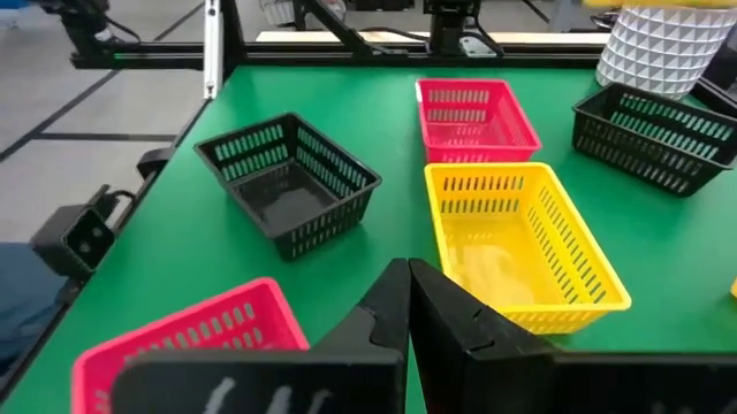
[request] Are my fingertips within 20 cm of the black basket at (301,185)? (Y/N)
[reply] N.
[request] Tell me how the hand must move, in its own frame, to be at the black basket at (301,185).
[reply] 8.4 cm to the left, 5.8 cm down, 27.6 cm forward.
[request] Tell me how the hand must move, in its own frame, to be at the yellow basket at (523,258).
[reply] 11.8 cm to the right, 9.4 cm down, 18.5 cm forward.
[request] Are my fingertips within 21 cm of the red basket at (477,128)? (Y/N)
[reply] N.
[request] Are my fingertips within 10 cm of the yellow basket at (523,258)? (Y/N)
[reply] N.
